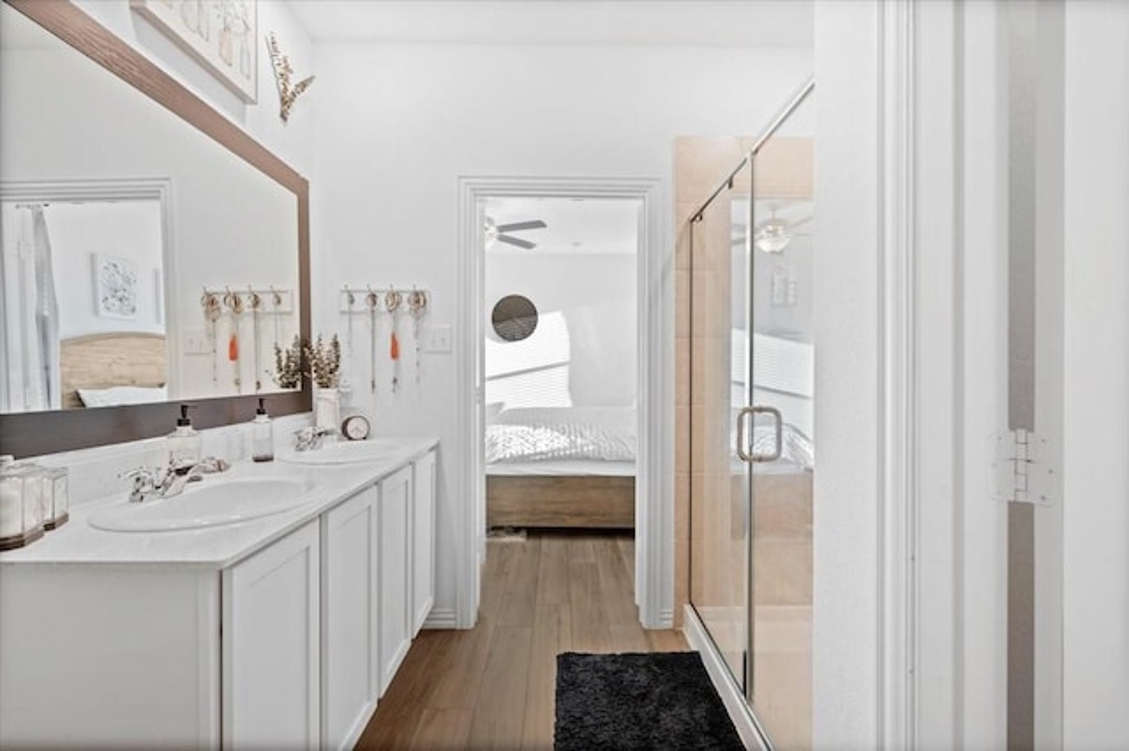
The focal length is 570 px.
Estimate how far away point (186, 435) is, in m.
1.56
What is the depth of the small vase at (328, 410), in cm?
253.5
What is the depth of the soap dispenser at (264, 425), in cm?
198.2
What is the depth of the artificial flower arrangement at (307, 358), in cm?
256.6
